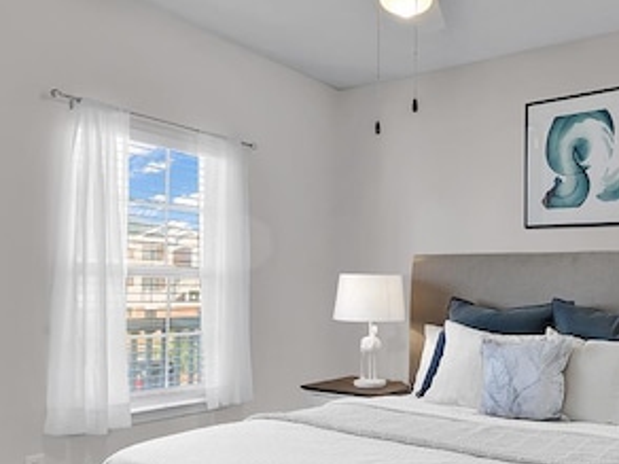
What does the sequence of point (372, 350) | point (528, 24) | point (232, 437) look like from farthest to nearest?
point (372, 350), point (528, 24), point (232, 437)

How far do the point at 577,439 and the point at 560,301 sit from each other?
1310 mm

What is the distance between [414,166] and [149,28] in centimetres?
177

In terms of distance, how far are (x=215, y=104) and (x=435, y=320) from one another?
185 centimetres

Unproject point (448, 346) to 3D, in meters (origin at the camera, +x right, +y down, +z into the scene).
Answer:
(0.73, 0.61, 3.58)

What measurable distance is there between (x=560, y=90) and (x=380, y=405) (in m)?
2.12

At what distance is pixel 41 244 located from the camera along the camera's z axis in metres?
3.51

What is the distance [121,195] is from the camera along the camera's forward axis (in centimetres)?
375

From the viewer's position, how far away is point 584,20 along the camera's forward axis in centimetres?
361

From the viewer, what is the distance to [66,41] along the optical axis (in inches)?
144

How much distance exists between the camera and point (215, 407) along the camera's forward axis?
4.17 metres

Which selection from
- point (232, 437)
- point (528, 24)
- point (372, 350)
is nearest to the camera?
point (232, 437)

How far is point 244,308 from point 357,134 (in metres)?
1.55

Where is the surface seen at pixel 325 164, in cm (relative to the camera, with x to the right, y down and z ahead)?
(13, -47, 505)

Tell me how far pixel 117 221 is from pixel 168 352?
838mm

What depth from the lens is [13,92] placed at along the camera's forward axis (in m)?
3.46

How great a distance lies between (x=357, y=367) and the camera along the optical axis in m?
4.90

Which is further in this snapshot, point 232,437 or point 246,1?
point 246,1

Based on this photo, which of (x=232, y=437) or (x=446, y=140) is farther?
(x=446, y=140)

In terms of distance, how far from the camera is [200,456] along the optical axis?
2463 millimetres

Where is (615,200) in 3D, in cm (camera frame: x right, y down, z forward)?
(170, -18, 365)

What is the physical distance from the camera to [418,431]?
2.63 m
